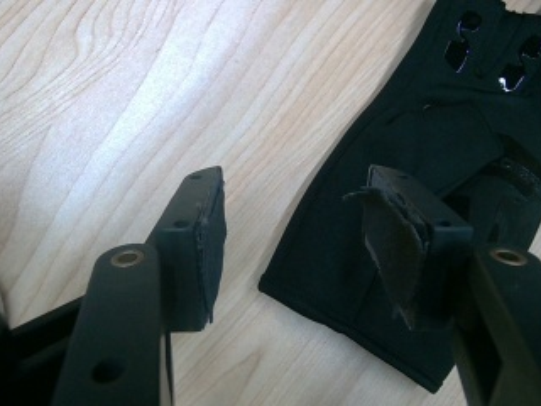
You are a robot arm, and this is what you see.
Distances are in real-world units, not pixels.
how far apart point (386, 378) and point (438, 259)
No need to be exact. Tell me briefly.
Answer: They're about 0.11 metres apart.
depth of point (438, 259)
No need to be exact. Tell me briefly.
Answer: Depth: 0.08 metres.
Give me the range from the camera to point (486, 300). No need to be exact. Tell me briefly.
Answer: It's about 0.07 metres away.
From where this photo was taken, how far away is point (161, 254)? No need to be exact. Tell me briefly.
Answer: It's about 0.08 metres away.
Point (408, 351) closer than 0.33 metres to the lens?
Answer: yes
Which sits further from the lens, point (457, 252) or point (416, 73)? Tell me briefly.
Answer: Point (416, 73) is further.
Camera-to-point (386, 378) range? No need to be exact. Tell me briefly.
Answer: 0.16 metres or so.
Please compute the straight-line distance between point (486, 300) and point (416, 73). No need to be exact. Tell me briefly.
Answer: Looks like 0.14 metres.
